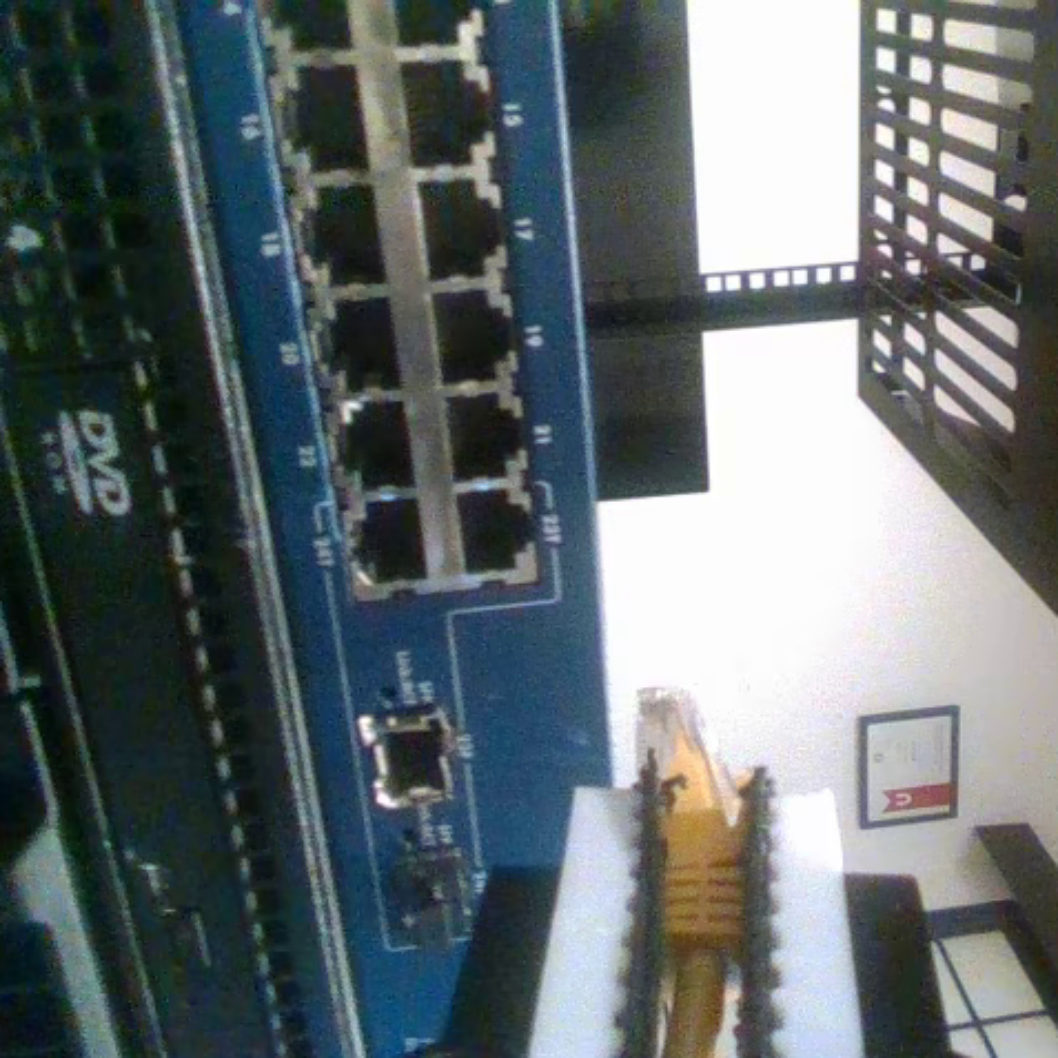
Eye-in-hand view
Operator: will need to grip the small single socket at x=411, y=757, how wide is it
In mm, please.
Robot: 12
Operator: How far from the small single socket at x=411, y=757 is the network switch at x=491, y=710? In mm, please.
Robot: 14
